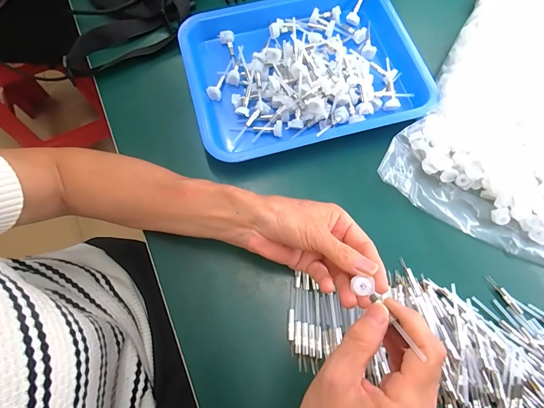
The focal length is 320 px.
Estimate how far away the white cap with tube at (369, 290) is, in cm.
22.6
